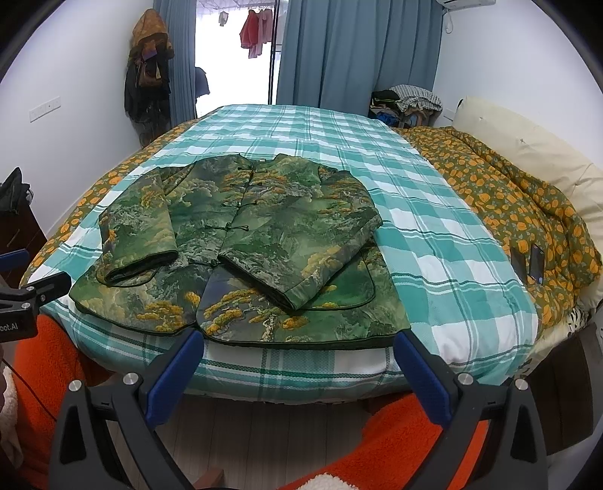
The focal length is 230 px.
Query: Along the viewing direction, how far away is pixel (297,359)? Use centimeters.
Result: The depth is 24.4 cm.
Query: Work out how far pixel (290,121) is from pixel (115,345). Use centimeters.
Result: Somewhere around 133.3 cm.
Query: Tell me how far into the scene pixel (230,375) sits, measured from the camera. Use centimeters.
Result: 23.0 cm from the camera.
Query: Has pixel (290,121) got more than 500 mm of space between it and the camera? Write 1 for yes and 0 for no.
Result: 1
